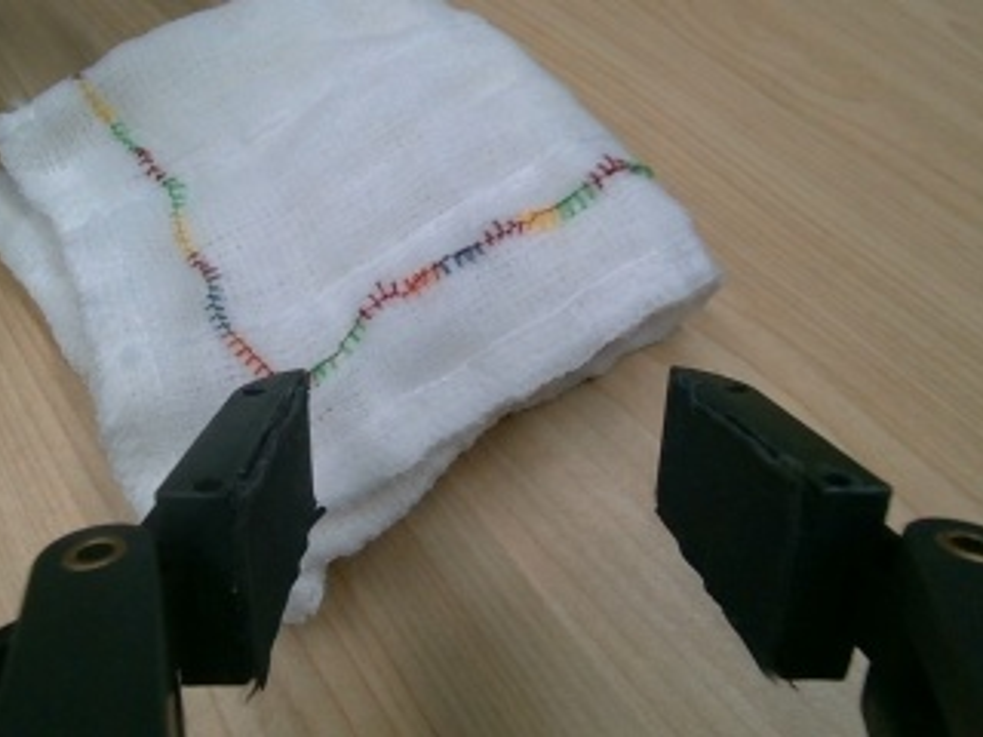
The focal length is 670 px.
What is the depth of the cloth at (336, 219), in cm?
14.9
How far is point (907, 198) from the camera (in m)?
0.191
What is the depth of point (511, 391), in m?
0.129
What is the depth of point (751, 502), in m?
0.076
